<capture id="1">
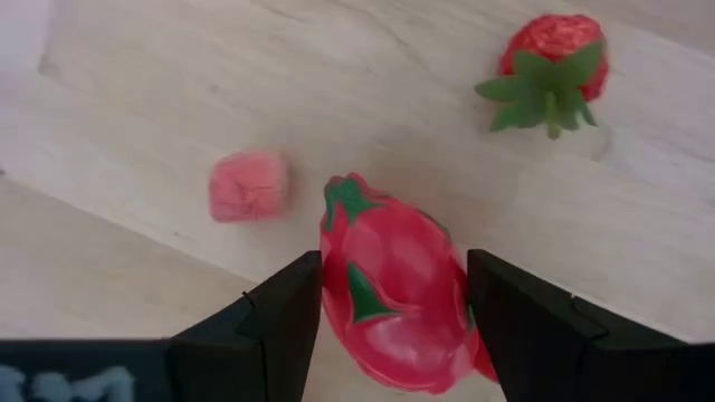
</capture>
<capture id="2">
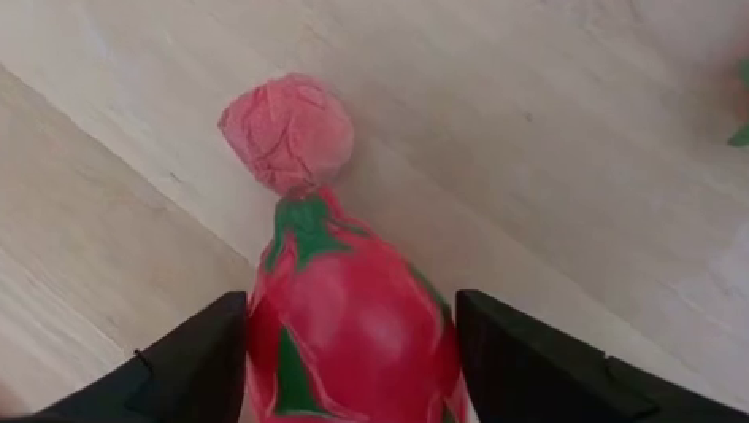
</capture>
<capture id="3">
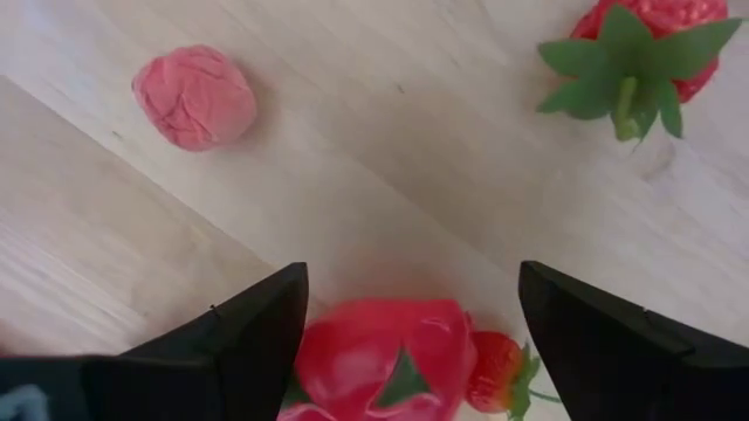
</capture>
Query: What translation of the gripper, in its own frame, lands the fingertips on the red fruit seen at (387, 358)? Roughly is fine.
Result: Left by 0 inches, down by 0 inches and back by 1 inch
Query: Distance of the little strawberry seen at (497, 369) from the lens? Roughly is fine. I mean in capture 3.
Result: 5 inches
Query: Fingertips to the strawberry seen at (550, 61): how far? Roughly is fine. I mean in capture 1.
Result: 3 inches
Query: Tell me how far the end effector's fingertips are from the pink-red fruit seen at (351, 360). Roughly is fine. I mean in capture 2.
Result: 1 inch
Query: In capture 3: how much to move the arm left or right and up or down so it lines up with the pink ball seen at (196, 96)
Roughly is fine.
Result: Left by 2 inches and up by 2 inches
